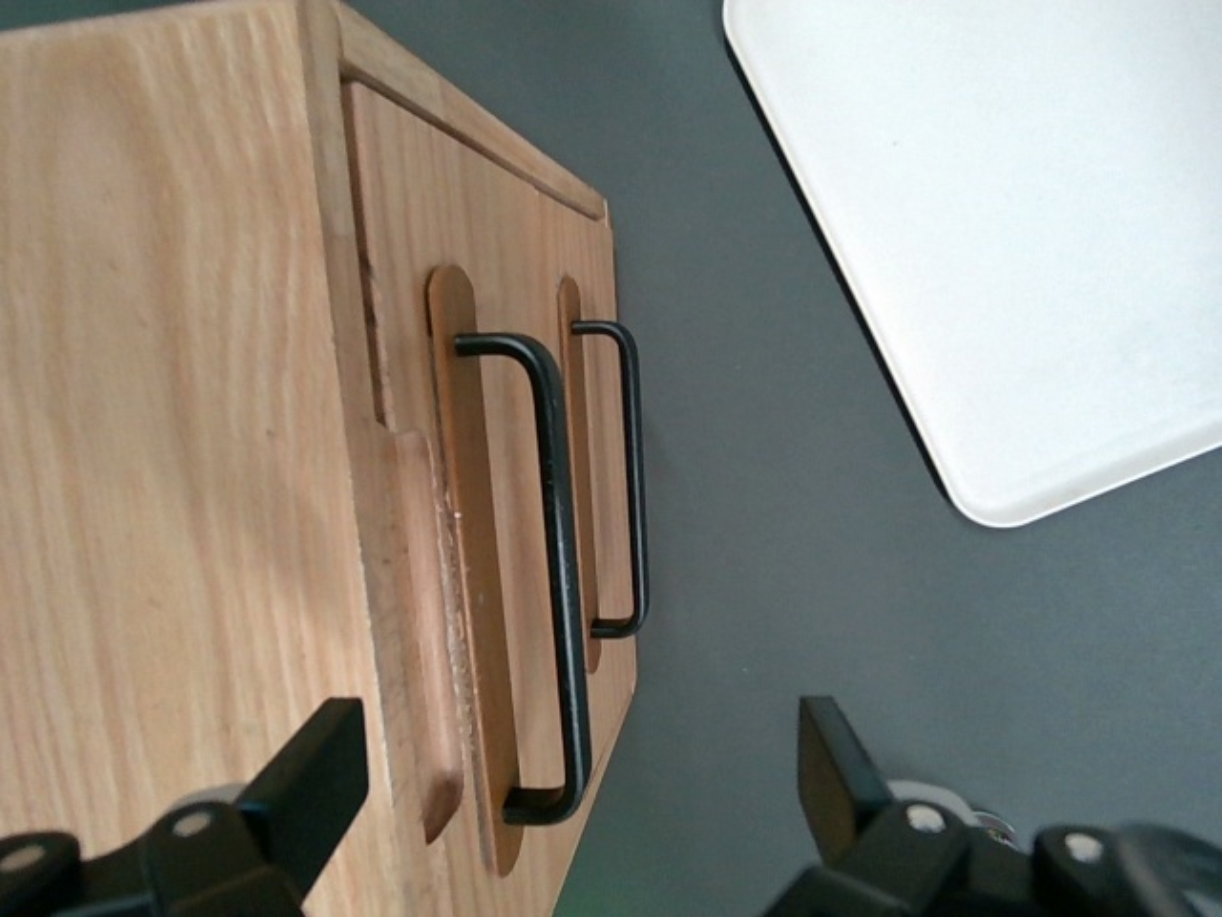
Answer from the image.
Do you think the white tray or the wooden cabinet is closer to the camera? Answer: wooden cabinet
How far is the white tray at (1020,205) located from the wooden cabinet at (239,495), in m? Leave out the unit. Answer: 0.443
